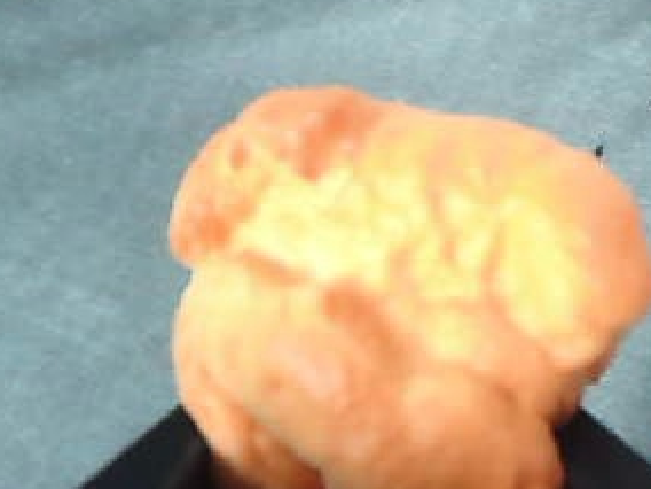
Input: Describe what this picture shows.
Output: A blurry close-up shows a lumpy orange and yellow object, possibly bread or a pastry, between dark gripper fingers in front of a plain blue-grey surface.
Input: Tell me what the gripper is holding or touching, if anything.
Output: The gripper appears to be holding a lumpy, golden-orange object that looks like a piece of bread or pastry.
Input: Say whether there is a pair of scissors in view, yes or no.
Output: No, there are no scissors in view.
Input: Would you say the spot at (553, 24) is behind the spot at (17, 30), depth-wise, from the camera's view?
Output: nope
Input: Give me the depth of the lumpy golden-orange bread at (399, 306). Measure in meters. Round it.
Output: 0.11 meters
